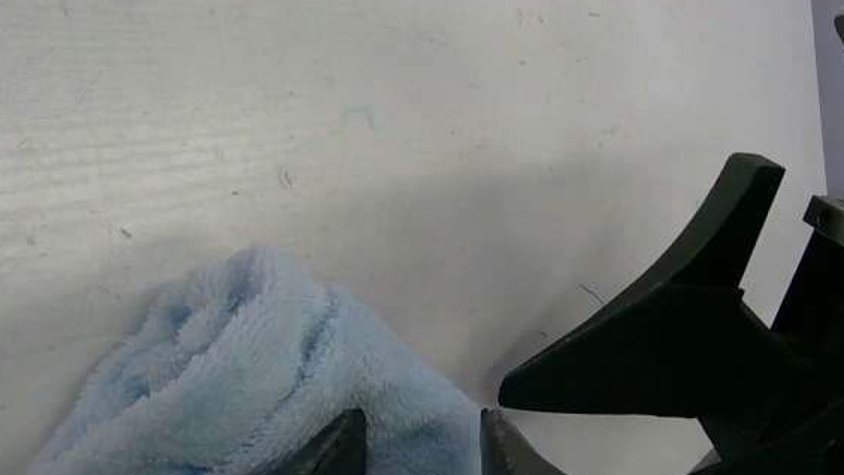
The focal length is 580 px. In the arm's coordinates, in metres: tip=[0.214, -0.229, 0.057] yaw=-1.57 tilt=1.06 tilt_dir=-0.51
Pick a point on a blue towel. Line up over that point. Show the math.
Blue towel: pixel (251, 354)
Spot straight below the gripper: (410, 417)
Gap right in the picture ≈ -0.041 m
Gap up in the picture ≈ 0.017 m
Picture right, in the arm's axes = (cos(yaw), sin(yaw)) = (cos(-1.57), sin(-1.57)) = (0.001, -1.000)
Picture up, in the arm's axes = (-sin(yaw), cos(yaw)) = (1.000, 0.001)
Move = gap right × picture right + gap up × picture up = -0.041 × (0.001, -1.000) + 0.017 × (1.000, 0.001) = (0.017, 0.041) m
Target = tip + move = (0.214, -0.229) + (0.017, 0.041) = (0.231, -0.188) m
Length of the move = √(0.017² + 0.041²) = 0.044 m
Lined up before the move (within 0.02 m)? 0.044 ≥ 0.02, so no
